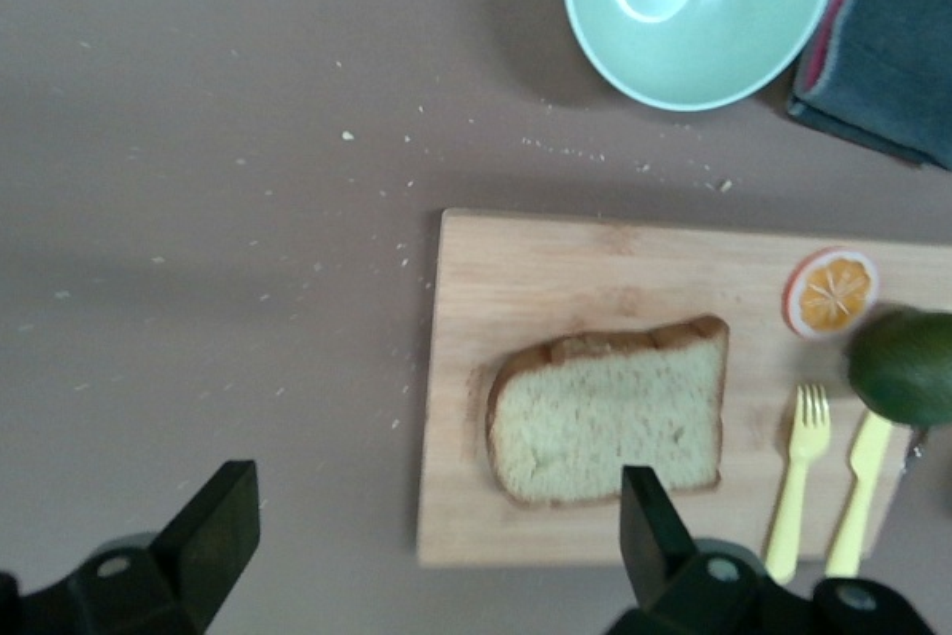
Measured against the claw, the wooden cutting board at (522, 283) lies right.
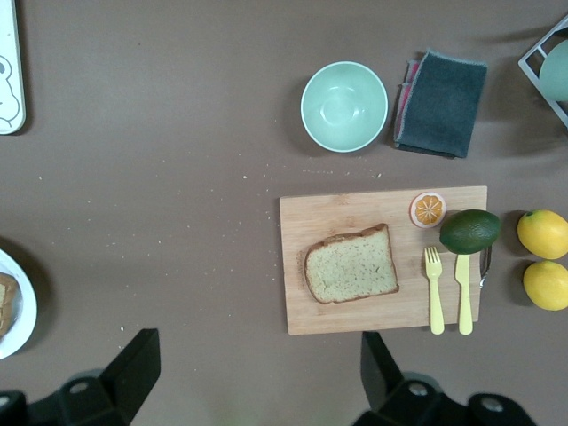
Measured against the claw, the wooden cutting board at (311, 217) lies right.
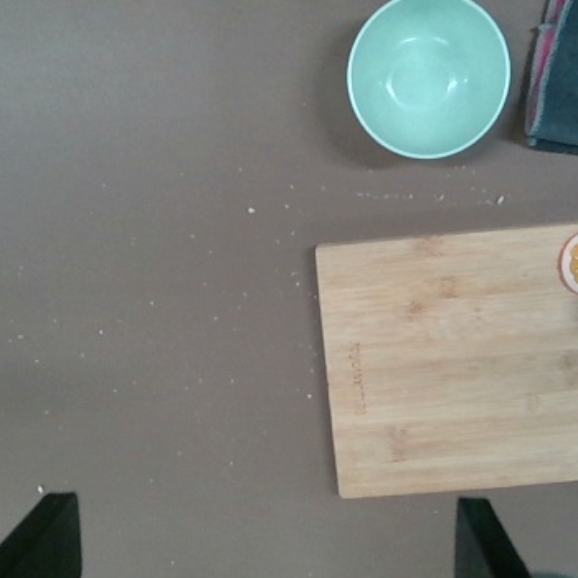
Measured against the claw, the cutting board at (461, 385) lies right.
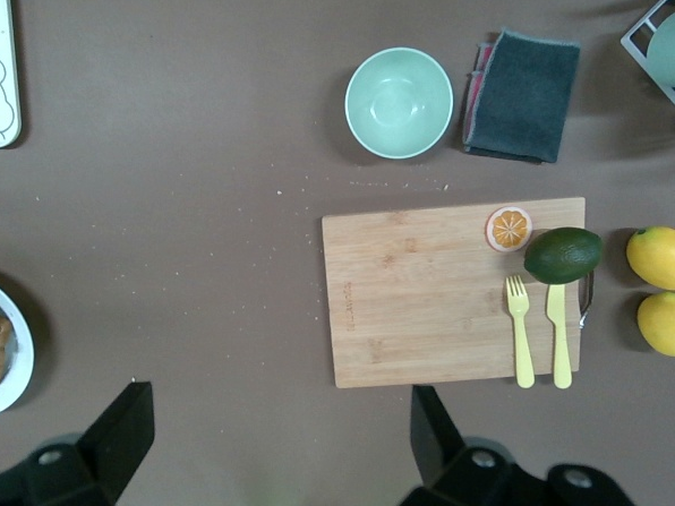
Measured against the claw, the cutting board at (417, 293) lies right.
